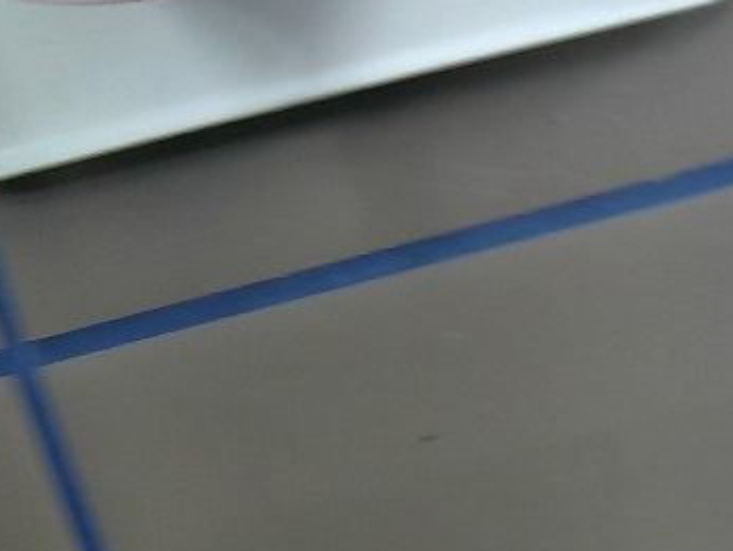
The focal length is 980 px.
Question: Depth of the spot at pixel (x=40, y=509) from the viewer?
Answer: 37.9 centimetres.

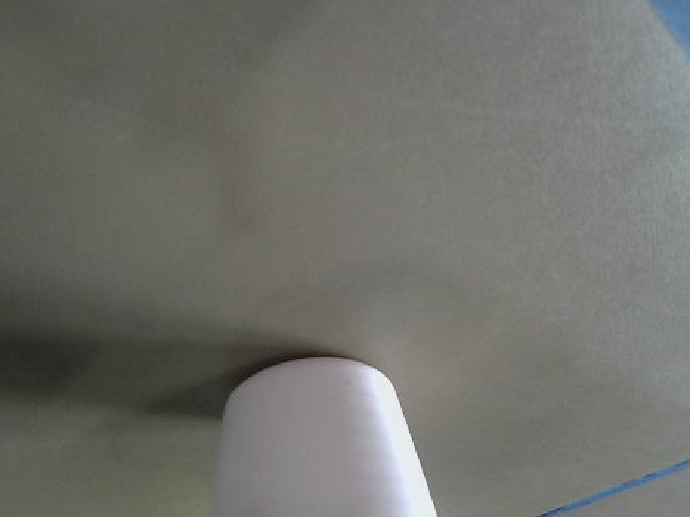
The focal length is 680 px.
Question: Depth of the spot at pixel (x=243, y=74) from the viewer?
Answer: 13.0 centimetres.

